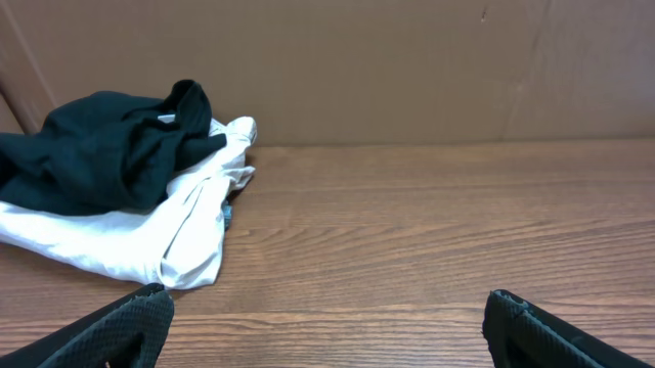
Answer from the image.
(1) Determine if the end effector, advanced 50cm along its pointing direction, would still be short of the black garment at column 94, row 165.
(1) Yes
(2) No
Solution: 2
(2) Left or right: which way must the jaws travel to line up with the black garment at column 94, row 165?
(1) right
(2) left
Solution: 2
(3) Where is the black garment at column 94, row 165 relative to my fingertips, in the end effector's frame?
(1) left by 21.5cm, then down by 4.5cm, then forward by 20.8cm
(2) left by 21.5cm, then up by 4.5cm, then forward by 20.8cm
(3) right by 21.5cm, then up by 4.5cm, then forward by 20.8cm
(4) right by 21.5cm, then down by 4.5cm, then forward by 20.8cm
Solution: 1
